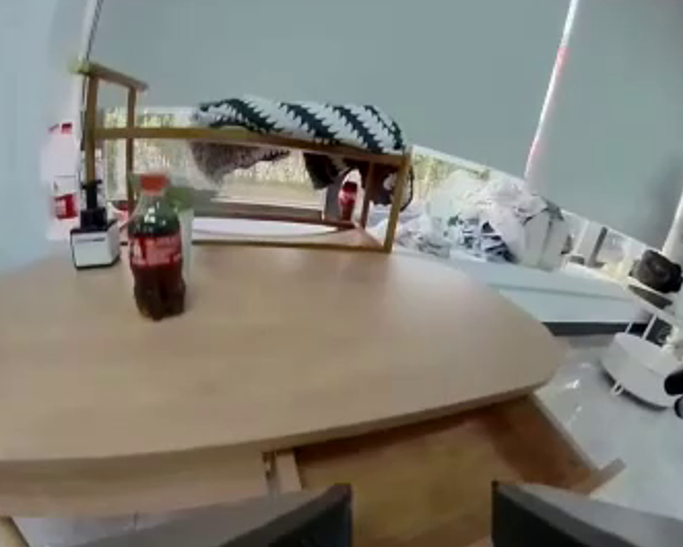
Quick one: depth of the drawer located at (426, 492)?
a. 113.6 centimetres
b. 225.5 centimetres
c. 28.8 centimetres
d. 57.2 centimetres

c

Quick one: depth of the spot at (463, 166)?
a. 319.5 centimetres
b. 158.7 centimetres
c. 78.8 centimetres

b

Quick one: depth of the cola bottle located at (159, 265)?
a. 35.3 centimetres
b. 23.0 centimetres

a

